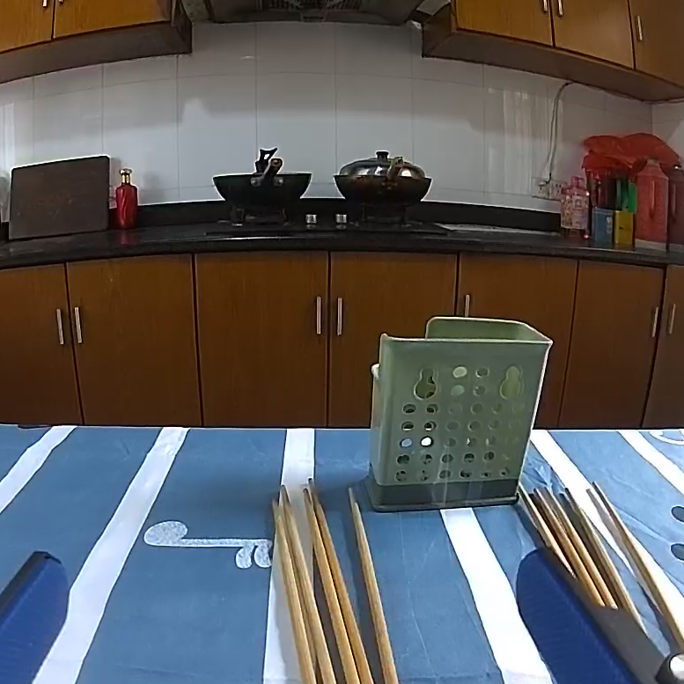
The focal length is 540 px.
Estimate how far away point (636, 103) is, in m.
1.789
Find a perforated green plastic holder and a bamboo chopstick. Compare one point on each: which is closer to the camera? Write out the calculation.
Perforated green plastic holder: pixel (456, 394), depth ≈ 39.0 cm
Bamboo chopstick: pixel (349, 613), depth ≈ 31.0 cm
Depths: 31.0 < 39.0
Closer: bamboo chopstick
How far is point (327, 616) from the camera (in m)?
0.316
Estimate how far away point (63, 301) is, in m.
1.465
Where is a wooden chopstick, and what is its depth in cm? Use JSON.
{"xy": [364, 546], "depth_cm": 37.5}
